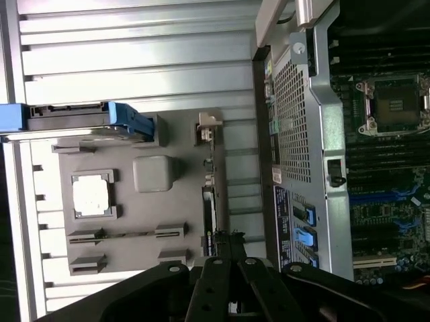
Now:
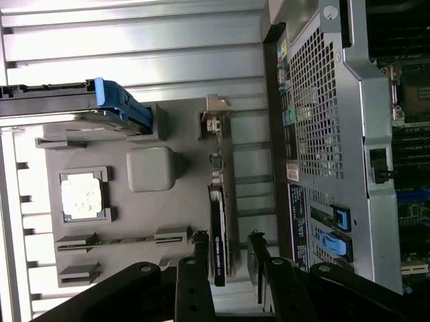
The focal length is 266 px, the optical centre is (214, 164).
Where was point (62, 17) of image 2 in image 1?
[74, 35]
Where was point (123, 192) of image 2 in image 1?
[127, 192]
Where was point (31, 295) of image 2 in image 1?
[44, 283]
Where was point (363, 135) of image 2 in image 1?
[322, 148]
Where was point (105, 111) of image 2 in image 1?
[115, 127]
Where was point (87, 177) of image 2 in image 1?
[96, 178]
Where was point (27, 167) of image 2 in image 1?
[42, 169]
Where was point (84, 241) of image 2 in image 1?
[92, 235]
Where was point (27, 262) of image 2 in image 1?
[42, 254]
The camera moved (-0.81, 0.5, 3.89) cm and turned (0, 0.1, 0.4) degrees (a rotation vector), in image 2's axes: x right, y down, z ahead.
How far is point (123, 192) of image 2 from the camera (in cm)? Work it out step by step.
Match in image 1: (127, 192)
Lens distortion: small
Without the rotation = (127, 192) rotated by (0, -0.1, -0.4) degrees = (127, 193)
Parallax in x = 127 - 123 = 4 px, too small to triangulate
Depth by eye: about 31.1 cm
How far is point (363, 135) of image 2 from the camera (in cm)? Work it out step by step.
Match in image 1: (322, 148)
Lens distortion: small
Without the rotation = (322, 148) rotated by (0, -0.1, -0.4) degrees = (321, 147)
Parallax in x = 321 - 363 = -42 px
Pixels from centre = 321 - 214 = 107 px
Depth = (focal length * move right - pixels from centre * move ahead) / parallax = (266 * (-0.81) - 107 * 3.89) / (-42) = (-215.46 - 416.23) / (-42) = -631.69 / (-42) = 15.0 cm
